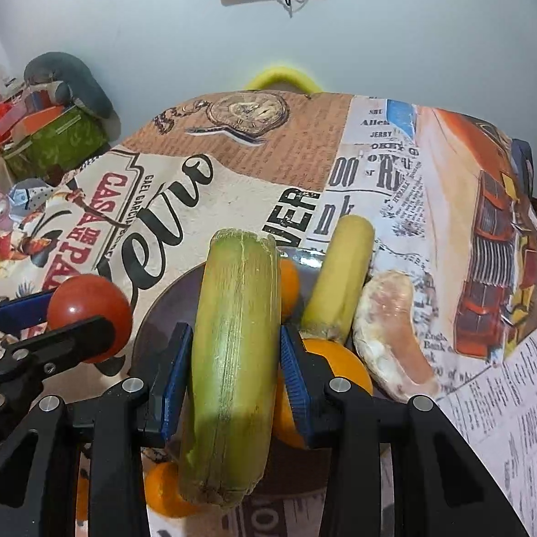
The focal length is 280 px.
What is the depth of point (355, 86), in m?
0.899
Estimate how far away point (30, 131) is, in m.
0.962
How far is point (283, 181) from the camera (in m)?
0.319
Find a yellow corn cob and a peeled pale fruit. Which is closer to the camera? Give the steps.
Yellow corn cob: at (227, 429), depth: about 8.3 cm
Peeled pale fruit: at (384, 339), depth: about 15.6 cm
Compare the depths: 8.3 < 15.6
Closer to the camera: yellow corn cob
